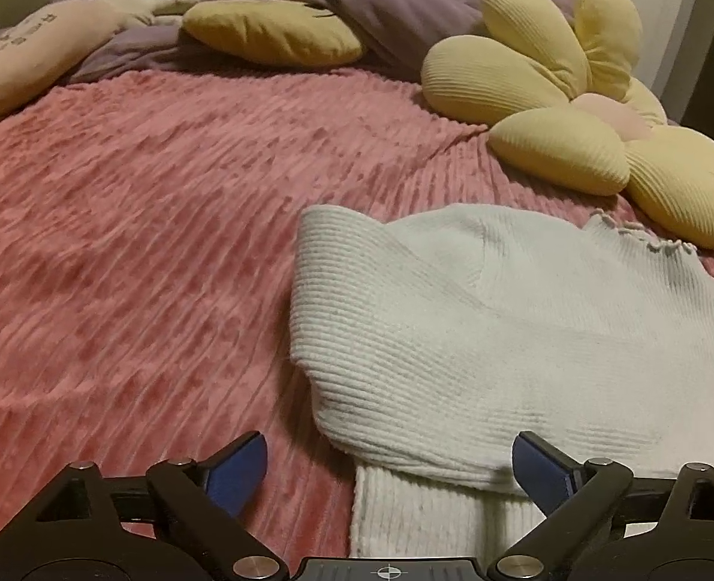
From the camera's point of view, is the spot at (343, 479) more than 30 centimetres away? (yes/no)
no

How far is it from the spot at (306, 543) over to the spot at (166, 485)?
7.3 centimetres

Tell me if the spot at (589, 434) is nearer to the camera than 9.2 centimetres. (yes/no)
no

